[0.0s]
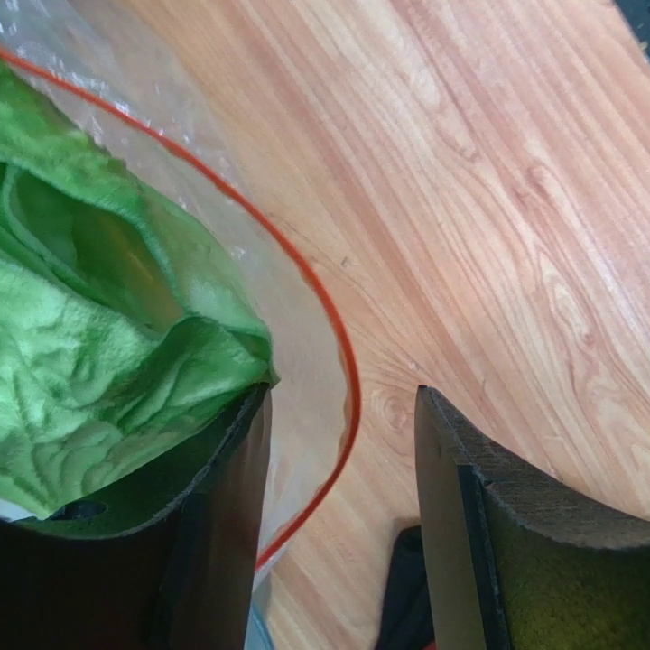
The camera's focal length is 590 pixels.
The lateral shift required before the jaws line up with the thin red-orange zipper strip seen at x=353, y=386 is 0.1 inches to the right.
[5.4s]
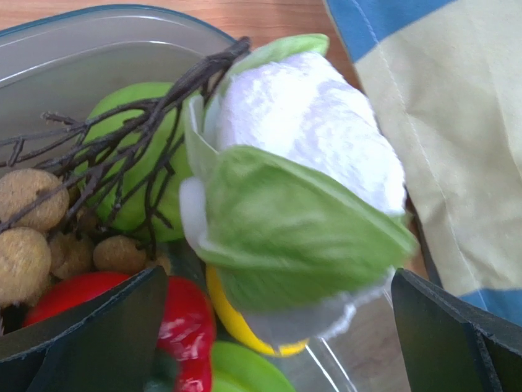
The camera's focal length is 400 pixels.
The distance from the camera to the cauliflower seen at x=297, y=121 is 5.0 inches.
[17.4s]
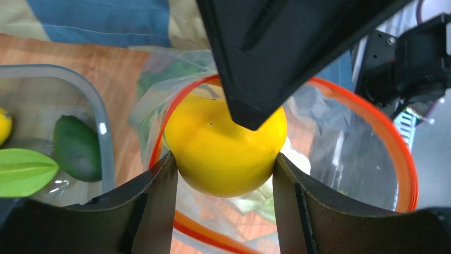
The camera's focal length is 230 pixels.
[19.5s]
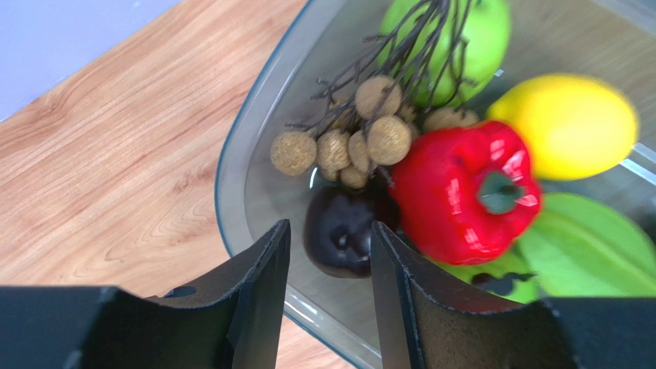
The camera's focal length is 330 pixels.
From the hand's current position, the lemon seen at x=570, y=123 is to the right.
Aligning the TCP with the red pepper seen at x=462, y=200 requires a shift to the right.
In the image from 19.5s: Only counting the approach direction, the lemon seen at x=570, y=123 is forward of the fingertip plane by 2.8 inches.
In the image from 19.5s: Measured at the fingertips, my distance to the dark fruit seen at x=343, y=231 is 1.7 inches.
